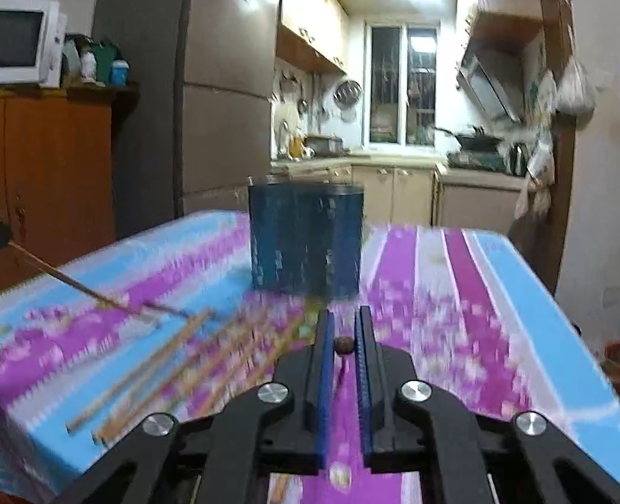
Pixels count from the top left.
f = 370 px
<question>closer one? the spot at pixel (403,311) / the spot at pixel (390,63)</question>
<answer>the spot at pixel (403,311)</answer>
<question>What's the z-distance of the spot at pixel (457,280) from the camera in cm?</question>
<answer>52.0 cm</answer>
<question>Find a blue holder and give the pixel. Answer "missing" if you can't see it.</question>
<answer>(306,239)</answer>
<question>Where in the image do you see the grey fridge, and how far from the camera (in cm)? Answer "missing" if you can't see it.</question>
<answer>(216,75), 111.8 cm</answer>
